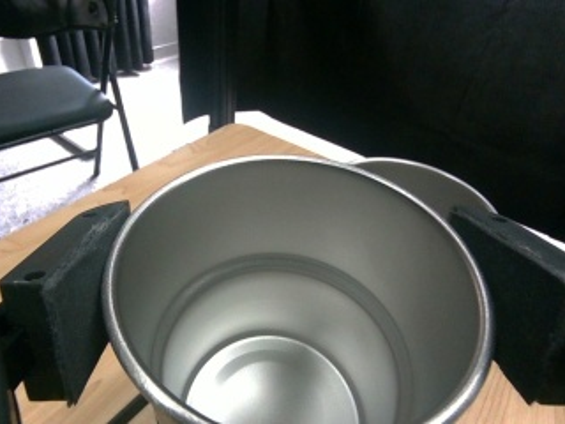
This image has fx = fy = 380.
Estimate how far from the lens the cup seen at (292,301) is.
Roughly 12.3 cm

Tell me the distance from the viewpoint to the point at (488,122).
Roughly 111.7 cm

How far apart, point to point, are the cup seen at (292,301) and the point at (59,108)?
Roughly 97.8 cm

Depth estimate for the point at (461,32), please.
Roughly 105.4 cm

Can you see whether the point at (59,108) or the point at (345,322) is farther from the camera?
The point at (59,108)

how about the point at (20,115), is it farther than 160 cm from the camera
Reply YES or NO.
NO

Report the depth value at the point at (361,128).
Roughly 133.6 cm

